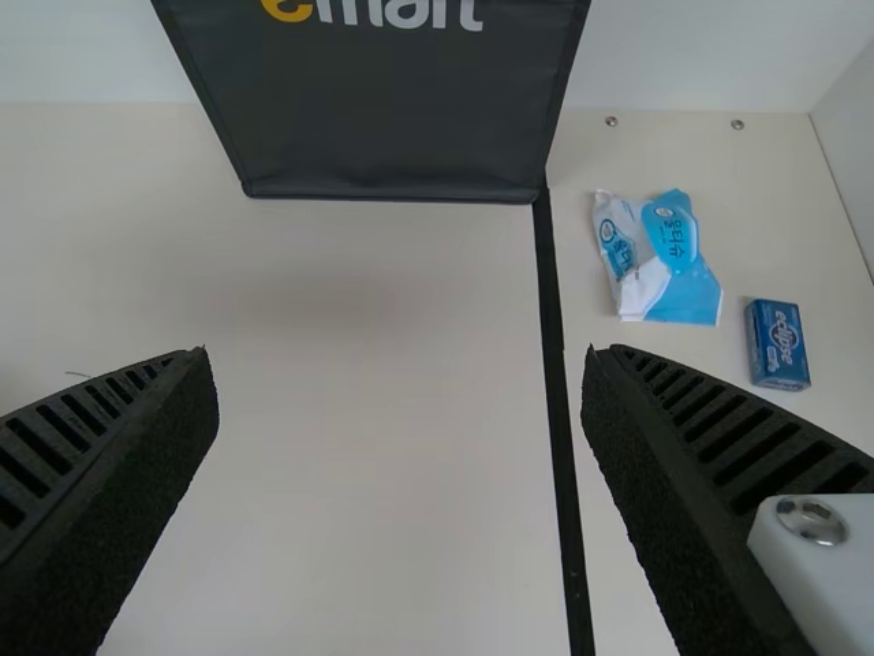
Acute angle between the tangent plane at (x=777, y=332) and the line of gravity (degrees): 89
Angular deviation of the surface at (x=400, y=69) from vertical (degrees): 2
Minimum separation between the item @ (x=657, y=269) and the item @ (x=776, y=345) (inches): 1.5
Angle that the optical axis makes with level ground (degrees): 65
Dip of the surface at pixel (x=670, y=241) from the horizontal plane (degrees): 11
